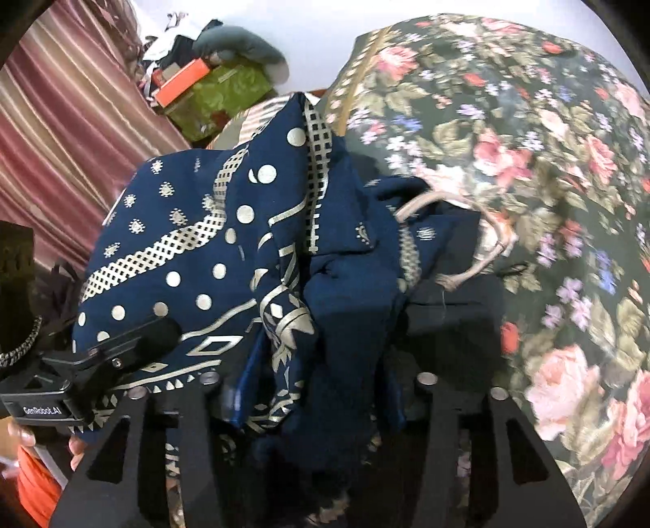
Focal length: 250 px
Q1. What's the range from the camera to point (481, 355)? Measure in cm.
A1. Somewhere near 9 centimeters.

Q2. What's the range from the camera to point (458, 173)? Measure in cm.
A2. Somewhere near 14 centimeters.

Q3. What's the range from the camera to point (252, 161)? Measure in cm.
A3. Somewhere near 10 centimeters.

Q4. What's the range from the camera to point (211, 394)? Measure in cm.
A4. Somewhere near 6 centimeters.

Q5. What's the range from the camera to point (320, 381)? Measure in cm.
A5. Somewhere near 10 centimeters.

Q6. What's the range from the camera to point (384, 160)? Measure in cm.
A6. Somewhere near 16 centimeters.

